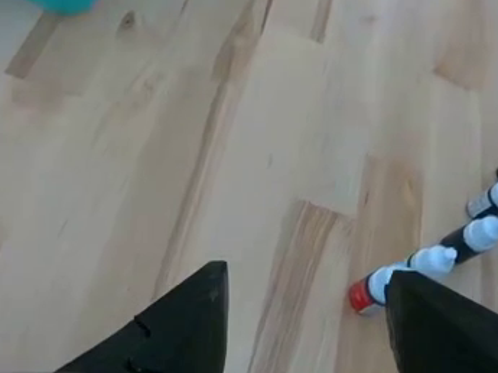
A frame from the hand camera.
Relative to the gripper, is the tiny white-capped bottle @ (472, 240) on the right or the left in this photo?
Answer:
right
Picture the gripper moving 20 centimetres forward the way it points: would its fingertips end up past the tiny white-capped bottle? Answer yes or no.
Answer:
yes
